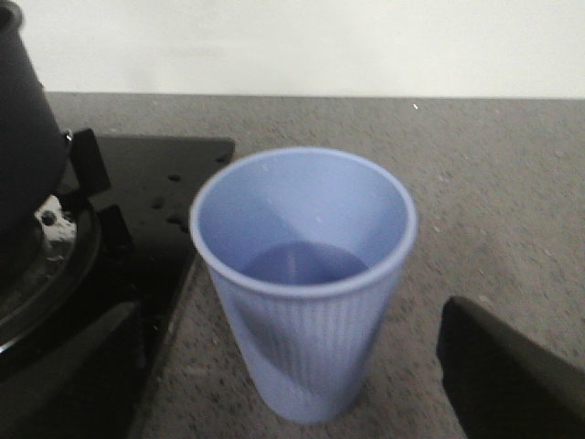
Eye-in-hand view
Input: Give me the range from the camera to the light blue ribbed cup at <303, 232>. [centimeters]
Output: 22.0
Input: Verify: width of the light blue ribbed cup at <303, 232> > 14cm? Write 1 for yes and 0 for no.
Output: 0
